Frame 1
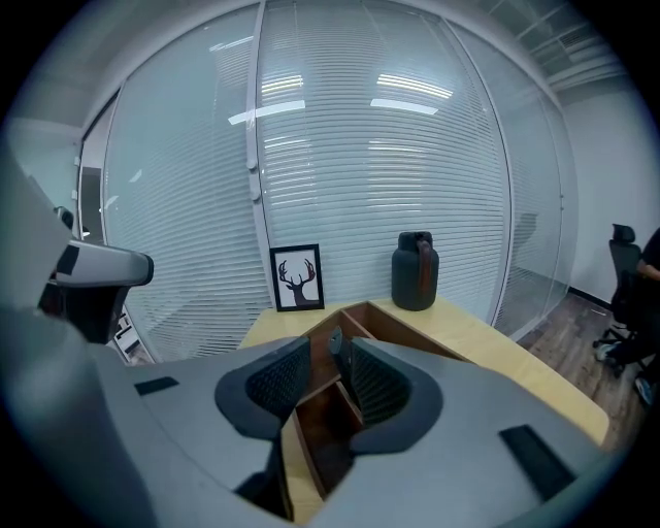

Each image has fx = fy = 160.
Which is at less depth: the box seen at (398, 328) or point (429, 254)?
the box seen at (398, 328)
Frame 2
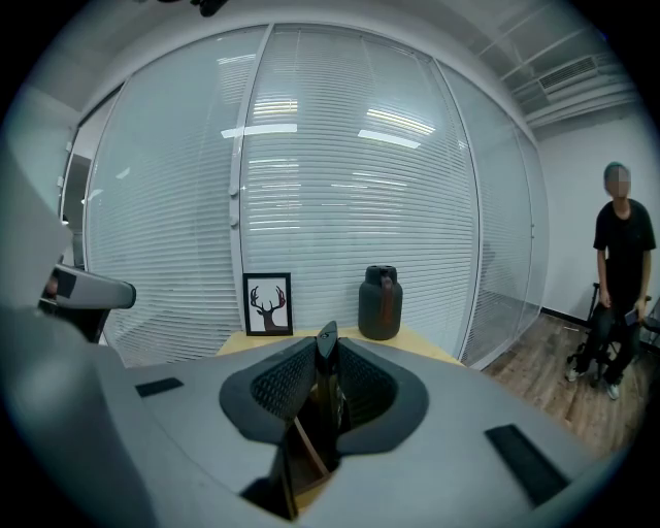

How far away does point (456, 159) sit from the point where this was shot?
562 millimetres
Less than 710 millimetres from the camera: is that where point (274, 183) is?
yes
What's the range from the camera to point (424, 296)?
617 millimetres
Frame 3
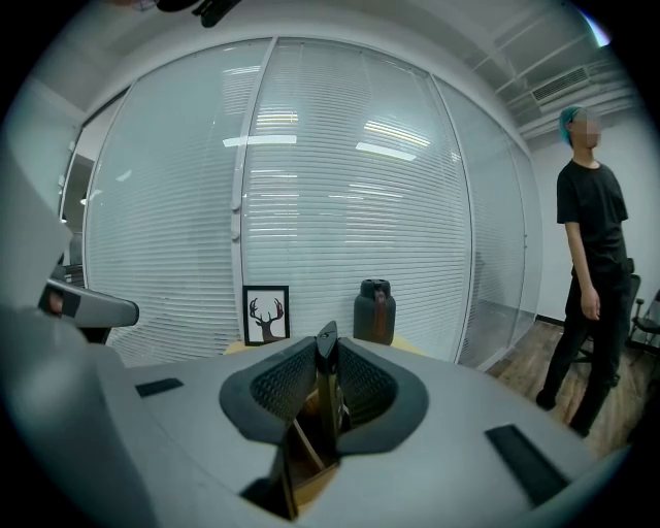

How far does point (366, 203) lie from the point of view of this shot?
564 millimetres
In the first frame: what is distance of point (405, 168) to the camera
445 millimetres
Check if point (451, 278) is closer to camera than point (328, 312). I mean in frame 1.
no
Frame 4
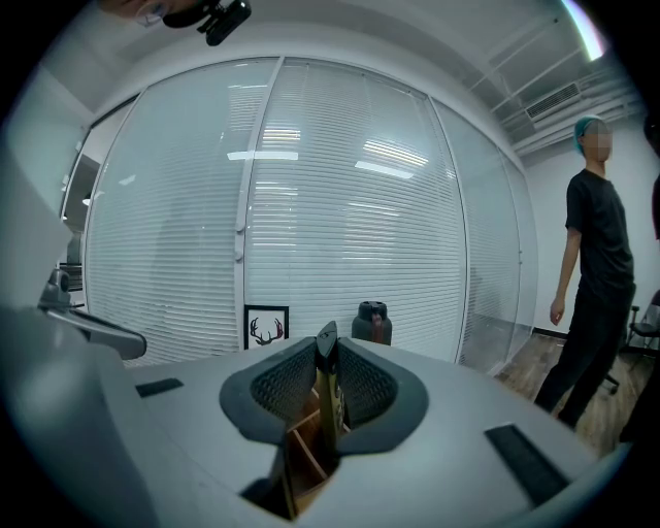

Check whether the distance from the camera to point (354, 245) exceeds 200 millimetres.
yes
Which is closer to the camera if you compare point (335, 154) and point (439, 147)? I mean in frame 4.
point (335, 154)
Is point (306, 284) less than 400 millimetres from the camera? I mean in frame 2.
no
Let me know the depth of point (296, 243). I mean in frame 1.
500 millimetres
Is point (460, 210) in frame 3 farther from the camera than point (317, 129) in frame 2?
yes
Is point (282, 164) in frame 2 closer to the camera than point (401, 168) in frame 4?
yes
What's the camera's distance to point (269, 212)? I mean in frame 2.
484 millimetres
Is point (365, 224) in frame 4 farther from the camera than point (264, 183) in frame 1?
yes
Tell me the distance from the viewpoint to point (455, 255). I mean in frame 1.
526 millimetres
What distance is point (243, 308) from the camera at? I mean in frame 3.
461 millimetres
